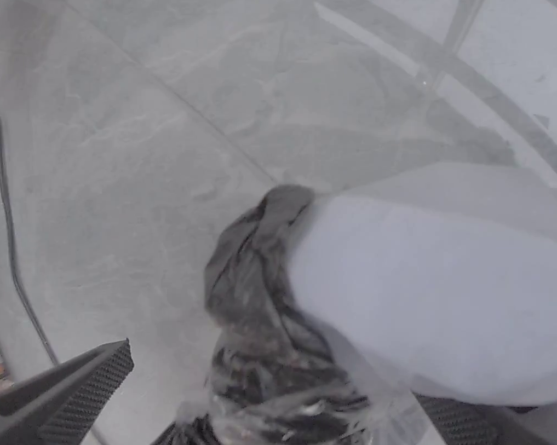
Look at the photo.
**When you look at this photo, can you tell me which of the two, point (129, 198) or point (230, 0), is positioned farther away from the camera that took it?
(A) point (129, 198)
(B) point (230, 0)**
A

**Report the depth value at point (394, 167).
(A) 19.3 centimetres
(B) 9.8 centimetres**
B

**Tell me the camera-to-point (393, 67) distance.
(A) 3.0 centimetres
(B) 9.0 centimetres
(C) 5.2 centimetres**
B

